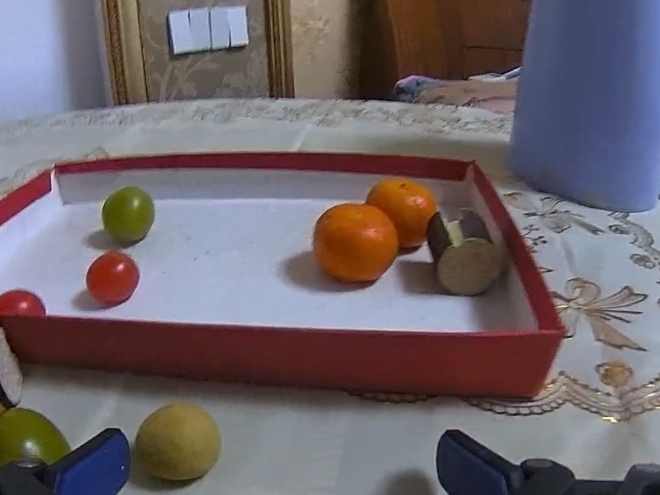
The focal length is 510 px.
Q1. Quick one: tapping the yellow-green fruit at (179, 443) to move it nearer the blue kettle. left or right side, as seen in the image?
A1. left

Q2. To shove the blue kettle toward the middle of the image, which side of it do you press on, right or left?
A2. right

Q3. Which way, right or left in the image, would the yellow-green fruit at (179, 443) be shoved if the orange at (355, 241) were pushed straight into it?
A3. left

